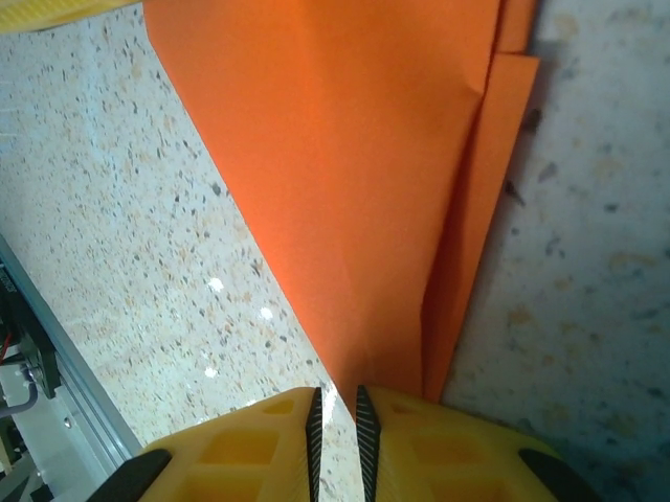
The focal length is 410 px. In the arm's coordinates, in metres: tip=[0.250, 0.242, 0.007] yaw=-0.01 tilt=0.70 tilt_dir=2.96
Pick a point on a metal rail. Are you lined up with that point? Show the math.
Metal rail: at (86, 400)
Where the gripper would land, going straight down: (349, 401)
Gap right in the picture ≈ -0.257 m
Gap up in the picture ≈ -0.139 m
Picture right, in the arm's axes = (cos(yaw), sin(yaw)) = (cos(-0.01), sin(-0.01)) = (1.000, -0.010)
Picture up, in the arm's axes = (-sin(yaw), cos(yaw)) = (0.010, 1.000)
Move = gap right × picture right + gap up × picture up = -0.257 × (1.000, -0.010) + (-0.139) × (0.010, 1.000) = (-0.258, -0.136) m
Goal = tip + move = (0.250, 0.242) + (-0.258, -0.136) = (-0.008, 0.106) m
Distance to move = √((-0.258)² + (-0.136)²) = 0.292 m
Lined up (within 0.02 m)? 0.292 ≥ 0.02, so no
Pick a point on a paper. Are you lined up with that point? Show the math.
Paper: at (356, 158)
Where the gripper would land, going straight down: (349, 401)
Gap right in the picture ≈ 0.002 m
Gap up in the picture ≈ 0.055 m
Picture right, in the arm's axes = (cos(yaw), sin(yaw)) = (cos(-0.01), sin(-0.01)) = (1.000, -0.010)
Picture up, in the arm's axes = (-sin(yaw), cos(yaw)) = (0.010, 1.000)
Move = gap right × picture right + gap up × picture up = 0.002 × (1.000, -0.010) + 0.055 × (0.010, 1.000) = (0.003, 0.055) m
Goal = tip + move = (0.250, 0.242) + (0.003, 0.055) = (0.253, 0.297) m
Distance to move = √(0.003² + 0.055²) = 0.055 m
Lined up (within 0.02 m)? 0.055 ≥ 0.02, so no
